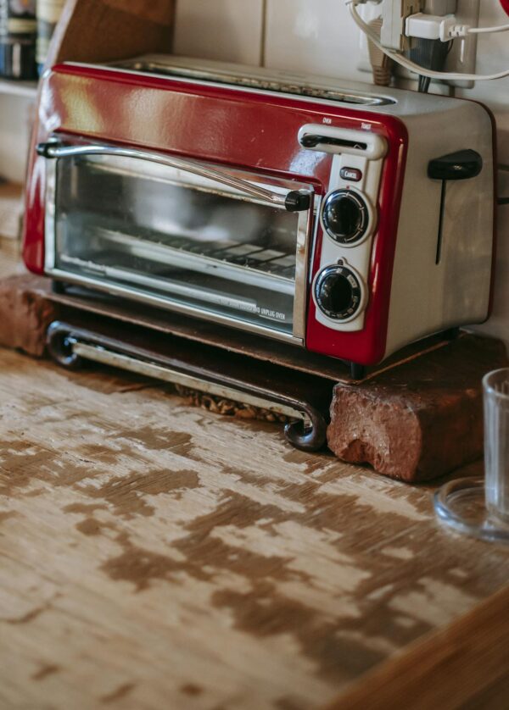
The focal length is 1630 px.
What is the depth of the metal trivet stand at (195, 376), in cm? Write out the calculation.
Edges: (48, 327), (328, 421)
Real size ≈ 24.9 cm
Size in pixels = sqrt((328 - 48)^2 + (421 - 327)^2) = 295 px
Depth = focal length * real size / size in pixels = 1630 * 24.9 / 295 = 137.6 cm
